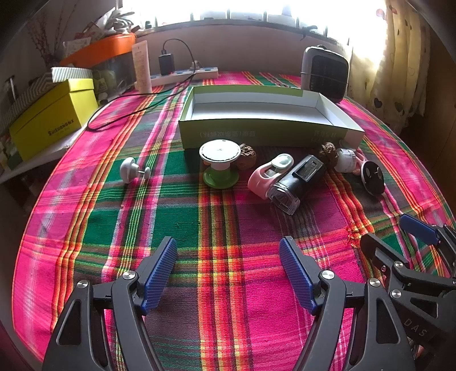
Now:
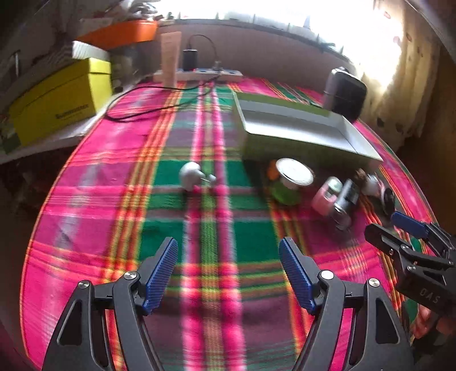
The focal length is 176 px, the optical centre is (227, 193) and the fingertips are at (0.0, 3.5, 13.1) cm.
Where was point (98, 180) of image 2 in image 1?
[71, 182]
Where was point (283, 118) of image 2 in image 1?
[248, 104]
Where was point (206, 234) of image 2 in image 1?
[132, 220]
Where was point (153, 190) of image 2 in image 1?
[104, 186]
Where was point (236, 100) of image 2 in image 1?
[189, 93]
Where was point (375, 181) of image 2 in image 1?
[350, 154]
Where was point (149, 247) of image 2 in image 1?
[92, 232]
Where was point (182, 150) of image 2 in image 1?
[136, 149]
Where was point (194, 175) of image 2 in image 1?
[127, 169]
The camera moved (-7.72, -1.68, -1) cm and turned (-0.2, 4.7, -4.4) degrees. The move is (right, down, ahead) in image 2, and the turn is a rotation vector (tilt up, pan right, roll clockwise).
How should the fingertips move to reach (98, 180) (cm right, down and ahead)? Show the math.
Same point in image 1: (71, 182)
Lens distortion: too large to triangulate
Estimated depth ≈ 15.7 cm
Right of the camera ≈ -14.4 cm
Down from the camera ≈ -1.5 cm
From the fingertips = (right, down, depth) − fingertips = (-14.4, -1.5, 15.7) − (0.0, 3.5, 13.1) = (-14.4, -5.0, 2.6) cm
Between the fingers? no
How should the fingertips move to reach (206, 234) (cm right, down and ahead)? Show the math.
Same point in image 1: (132, 220)
Lens distortion: too large to triangulate
Estimated depth ≈ 13.7 cm
Right of the camera = (x − centre x) × depth / focal length = (206 − 227) × 13.7 / 176 = -1.6 cm
Down from the camera = (y − centre y) × depth / focal length = (234 − 193) × 13.7 / 176 = 3.2 cm
From the fingertips = (right, down, depth) − fingertips = (-1.6, 3.2, 13.7) − (0.0, 3.5, 13.1) = (-1.6, -0.3, 0.6) cm
Between the fingers? maybe
